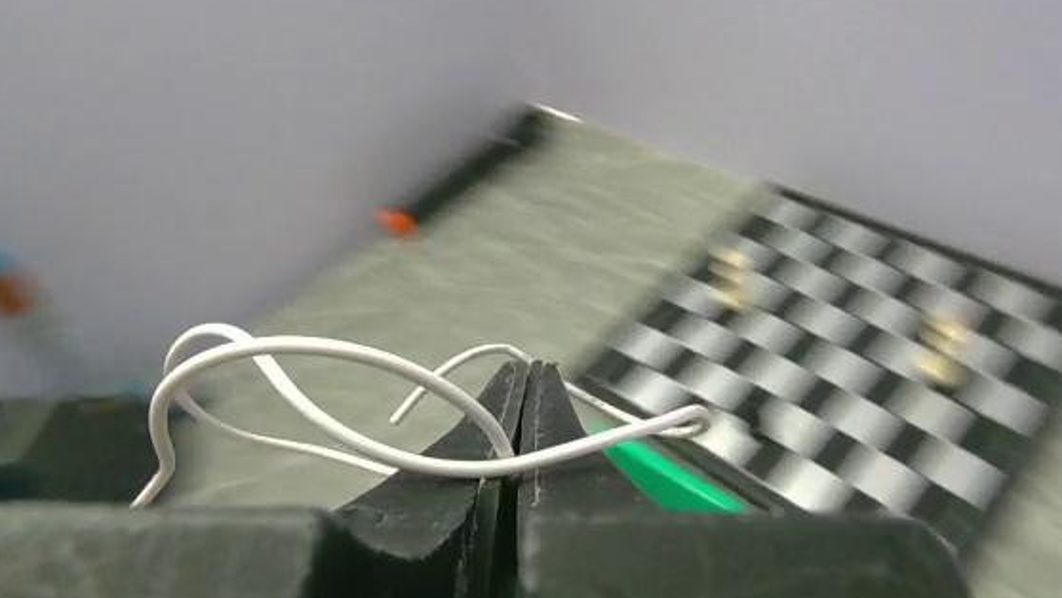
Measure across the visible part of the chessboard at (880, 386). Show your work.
True size ~ 31.7 cm
Endpoints: (649, 303), (1040, 444)
Apparent size = sqrt((1040 - 649)**2 + (444 - 303)**2) = 416 px
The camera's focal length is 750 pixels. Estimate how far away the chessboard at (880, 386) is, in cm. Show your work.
Distance = focal length * true size / apparent size = 750 * 31.7 / 416 = 57.2 cm
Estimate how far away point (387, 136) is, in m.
0.866
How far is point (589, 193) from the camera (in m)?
0.858
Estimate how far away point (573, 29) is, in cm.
89.3
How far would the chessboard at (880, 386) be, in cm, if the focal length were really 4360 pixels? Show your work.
Distance = focal length * true size / apparent size = 4360 * 31.7 / 416 = 332.2 cm
